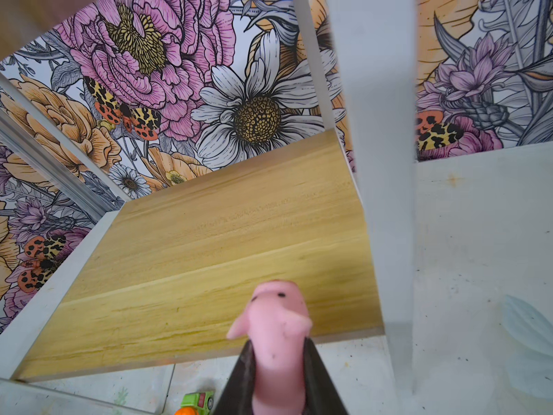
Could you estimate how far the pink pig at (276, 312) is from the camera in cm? Approximately 8.2 centimeters.
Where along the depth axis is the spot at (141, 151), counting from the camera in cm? Approximately 57.4 centimeters.
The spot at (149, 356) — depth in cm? Approximately 14.8 centimeters.
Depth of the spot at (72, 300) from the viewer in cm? Approximately 22.0 centimeters.
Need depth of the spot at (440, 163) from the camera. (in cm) Approximately 38.1 centimeters.
